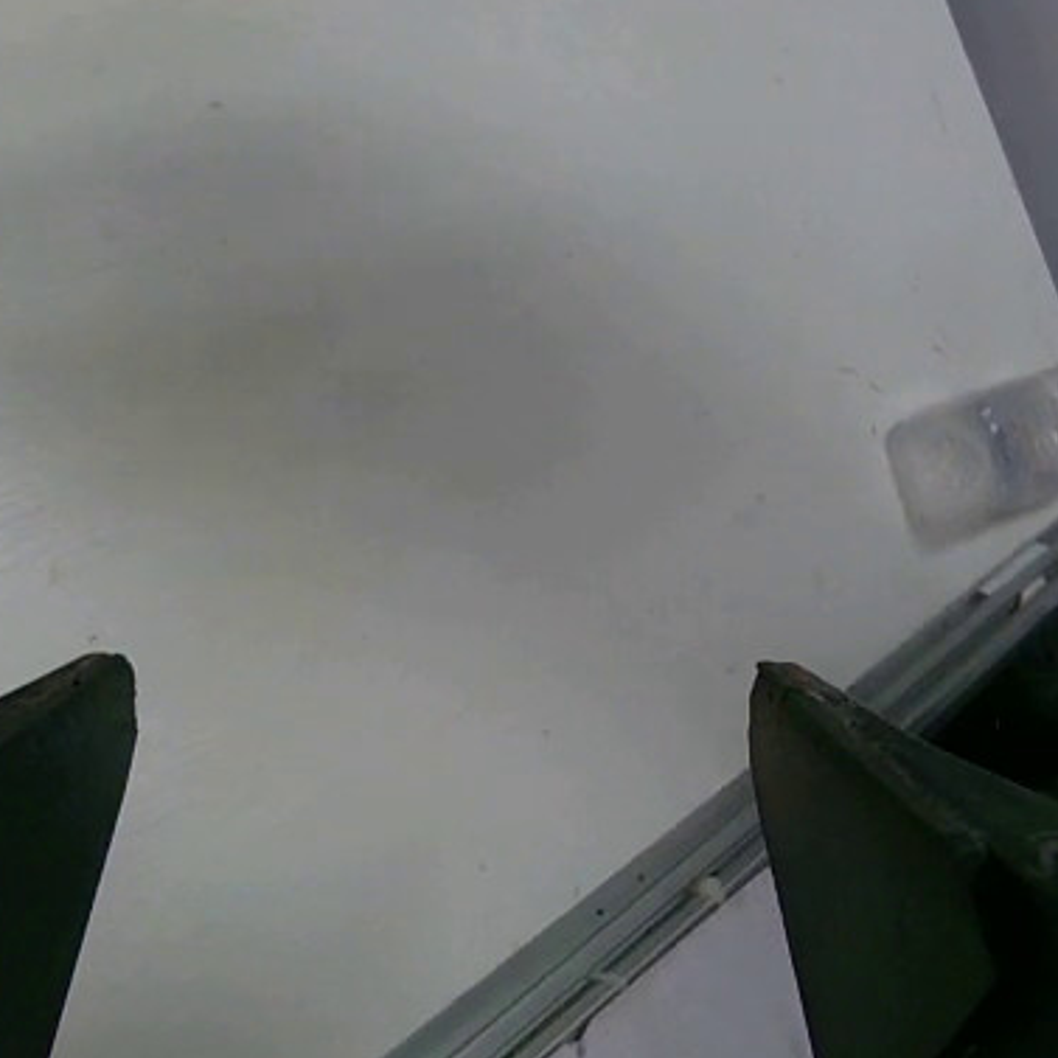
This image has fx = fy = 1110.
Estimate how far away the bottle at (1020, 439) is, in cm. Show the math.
Actual size ≈ 6.6 cm
Endpoints: (999, 386), (1045, 500)
Size in the image = √((1045 − 999)² + (500 − 386)²) = 123 px
Distance from the camera = focal length × actual size / size in the image = 1110 × 6.6 / 123 = 59.6 cm
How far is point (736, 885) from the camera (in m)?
0.489
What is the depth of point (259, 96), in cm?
42.1
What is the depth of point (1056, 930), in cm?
6.8
